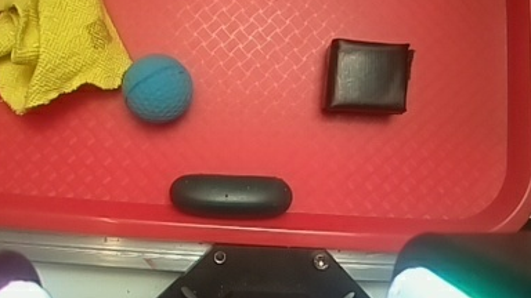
If you subtract the horizontal image position of the black block at pixel <368, 75> from that of the light blue ball, measured from the left edge, is the result positive? no
Suppose the picture is reflected across a vertical line. Would the black block at pixel <368, 75> then sit to the right or left of the light blue ball? left
For the crumpled yellow cloth at pixel <49, 28> to come late in a sideways sweep across the picture, which side should the sweep start on, left or right? right
If y increases upward from the bottom of the image, is the y of the plastic pickle minus the y of the light blue ball positive or negative? negative
